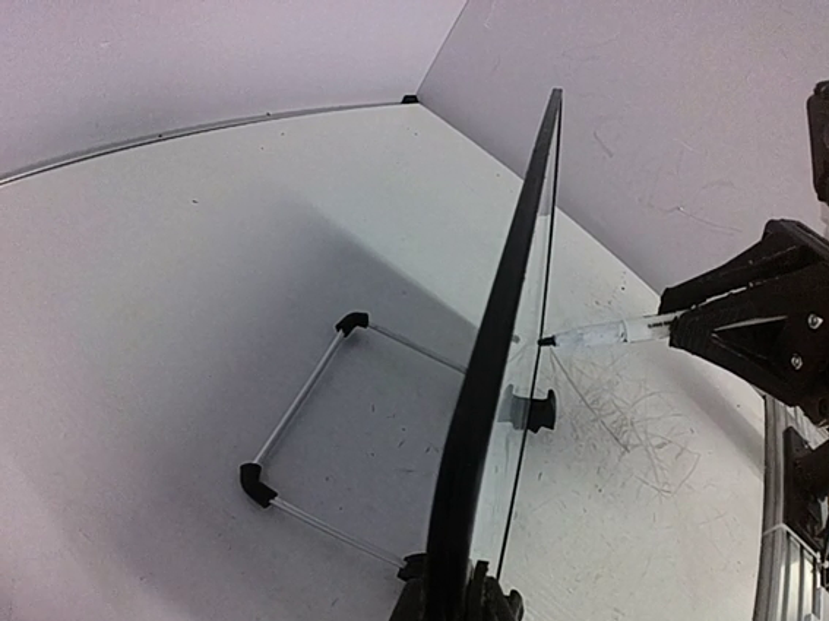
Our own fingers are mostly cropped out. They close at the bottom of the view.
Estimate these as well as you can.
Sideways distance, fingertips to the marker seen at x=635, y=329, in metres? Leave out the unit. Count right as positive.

0.073

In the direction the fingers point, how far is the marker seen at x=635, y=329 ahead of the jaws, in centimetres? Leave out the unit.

11.6

